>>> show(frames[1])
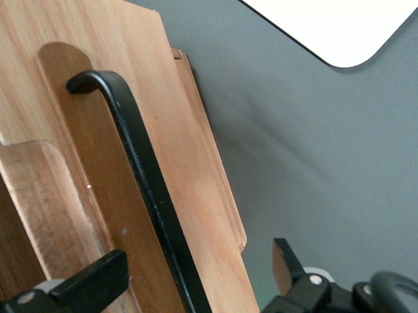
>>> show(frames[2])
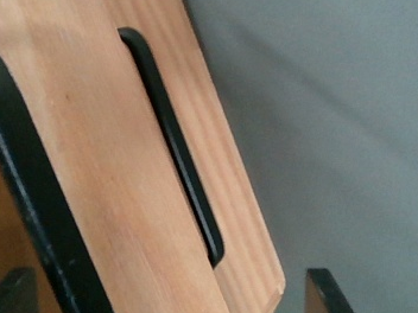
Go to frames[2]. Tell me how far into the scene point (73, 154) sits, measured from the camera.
199 mm
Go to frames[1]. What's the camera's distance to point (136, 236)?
153 mm
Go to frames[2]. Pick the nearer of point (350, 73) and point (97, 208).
point (97, 208)
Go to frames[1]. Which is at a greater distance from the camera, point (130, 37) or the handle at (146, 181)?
point (130, 37)
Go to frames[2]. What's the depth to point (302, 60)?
359 mm
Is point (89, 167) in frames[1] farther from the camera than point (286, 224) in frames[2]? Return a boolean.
false
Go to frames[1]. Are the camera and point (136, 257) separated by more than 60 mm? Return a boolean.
true
